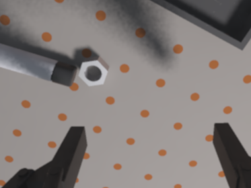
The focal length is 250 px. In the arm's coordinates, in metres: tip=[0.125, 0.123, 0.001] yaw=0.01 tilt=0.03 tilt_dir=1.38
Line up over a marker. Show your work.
Marker: at (2, 55)
Spot straight below the gripper: (148, 97)
Gap right in the picture ≈ -0.101 m
Gap up in the picture ≈ 0.045 m
Picture right, in the arm's axes = (cos(yaw), sin(yaw)) = (cos(0.01), sin(0.01)) = (1.000, 0.010)
Picture up, in the arm's axes = (-sin(yaw), cos(yaw)) = (-0.010, 1.000)
Move = gap right × picture right + gap up × picture up = -0.101 × (1.000, 0.010) + 0.045 × (-0.010, 1.000) = (-0.101, 0.044) m
New position = tip + move = (0.125, 0.123) + (-0.101, 0.044) = (0.024, 0.167) m
Length of the move = √((-0.101)² + 0.044²) = 0.110 m
Lined up already (within 0.02 m)? 0.110 ≥ 0.02, so no
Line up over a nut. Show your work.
Nut: at (90, 77)
Spot straight below the gripper: (148, 97)
Gap right in the picture ≈ -0.044 m
Gap up in the picture ≈ 0.021 m
Picture right, in the arm's axes = (cos(yaw), sin(yaw)) = (cos(0.01), sin(0.01)) = (1.000, 0.010)
Picture up, in the arm's axes = (-sin(yaw), cos(yaw)) = (-0.010, 1.000)
Move = gap right × picture right + gap up × picture up = -0.044 × (1.000, 0.010) + 0.021 × (-0.010, 1.000) = (-0.044, 0.021) m
New position = tip + move = (0.125, 0.123) + (-0.044, 0.021) = (0.081, 0.144) m
Length of the move = √((-0.044)² + 0.021²) = 0.049 m
Lined up already (within 0.02 m)? 0.049 ≥ 0.02, so no
